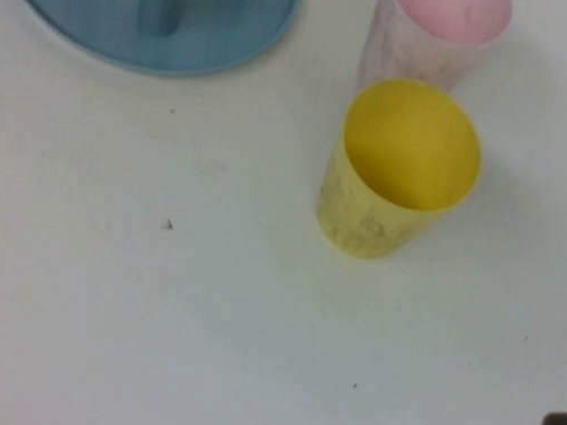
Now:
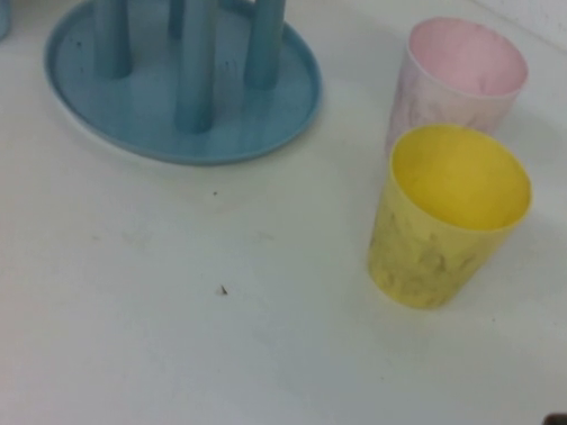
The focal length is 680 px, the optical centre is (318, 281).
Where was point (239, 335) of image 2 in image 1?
[179, 270]
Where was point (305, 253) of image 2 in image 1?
[257, 187]
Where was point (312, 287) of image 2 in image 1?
[259, 224]
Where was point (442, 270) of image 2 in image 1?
[382, 234]
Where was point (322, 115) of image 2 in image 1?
[298, 23]
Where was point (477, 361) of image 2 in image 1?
[408, 314]
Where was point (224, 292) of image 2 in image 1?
[169, 227]
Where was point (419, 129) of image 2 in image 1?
[379, 86]
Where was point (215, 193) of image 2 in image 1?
[172, 110]
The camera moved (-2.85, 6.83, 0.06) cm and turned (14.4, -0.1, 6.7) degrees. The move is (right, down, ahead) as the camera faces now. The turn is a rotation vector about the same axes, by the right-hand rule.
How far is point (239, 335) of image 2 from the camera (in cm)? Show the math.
In image 1: (179, 270)
Lens distortion: small
With the camera's turn undone = (179, 270) rotated by (-14.4, 0.1, -6.7) degrees = (186, 461)
Parallax in y = 461 - 335 = 126 px
Pixels from centre = 461 - 281 = 180 px
Depth = (focal length * move down - pixels from centre * move ahead) / parallax = (680 * 6.83 - 180 * 0.06) / 126 = (4644.4 - 10.8) / 126 = 4633.6 / 126 = 36.8 cm
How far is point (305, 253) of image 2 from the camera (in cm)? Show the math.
In image 1: (257, 187)
Lens distortion: small
With the camera's turn undone = (257, 187) rotated by (-14.4, 0.1, -6.7) degrees = (258, 366)
Parallax in y = 366 - 253 = 113 px
Pixels from centre = 366 - 281 = 85 px
Depth = (focal length * move down - pixels from centre * move ahead) / parallax = (680 * 6.83 - 85 * 0.06) / 113 = (4644.4 - 5.1) / 113 = 4639.3 / 113 = 41.1 cm
